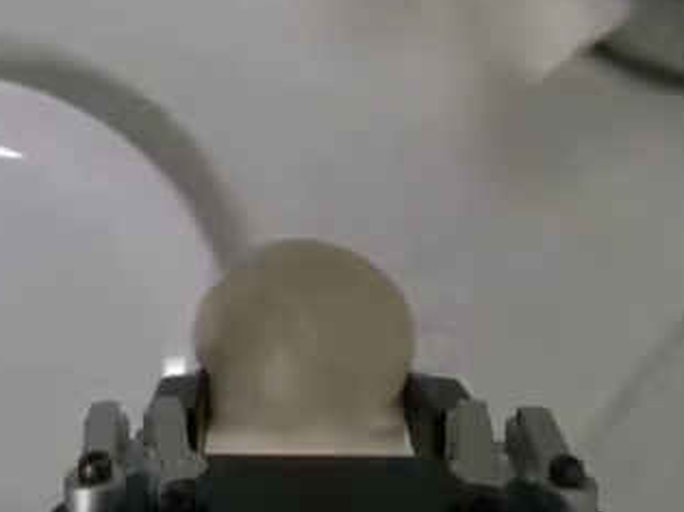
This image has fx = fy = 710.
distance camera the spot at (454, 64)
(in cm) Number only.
46.1
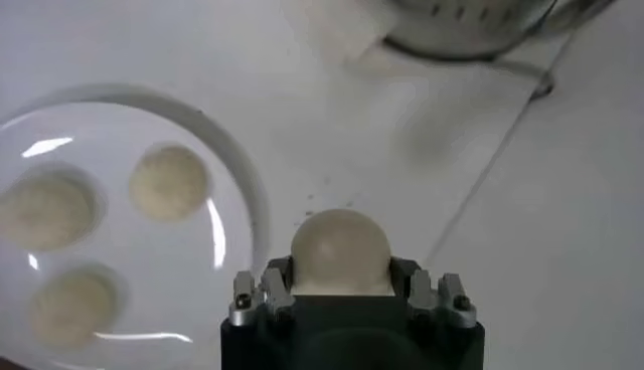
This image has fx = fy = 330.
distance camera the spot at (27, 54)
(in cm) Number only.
36.8
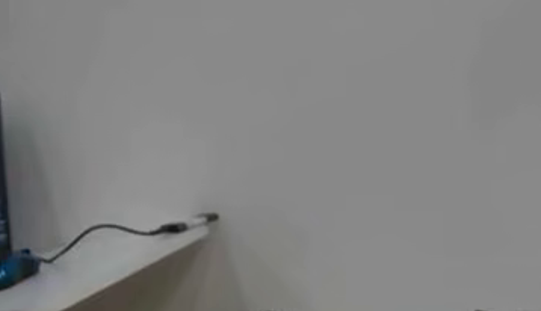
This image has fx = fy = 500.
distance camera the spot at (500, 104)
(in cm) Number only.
61.1
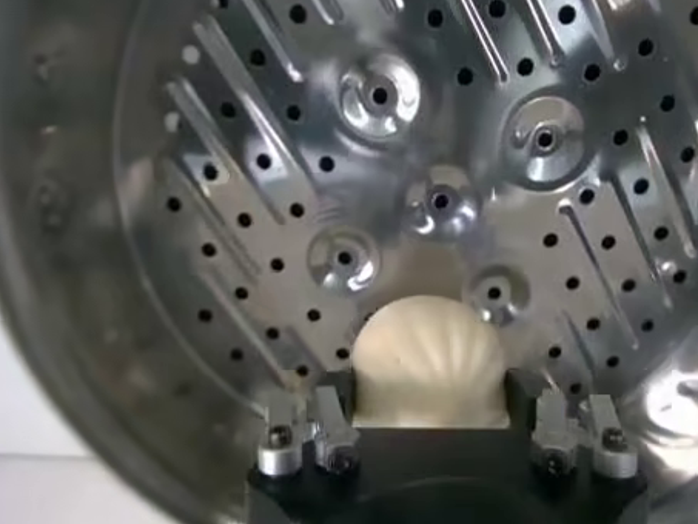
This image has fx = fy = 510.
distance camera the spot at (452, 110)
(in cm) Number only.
20.2
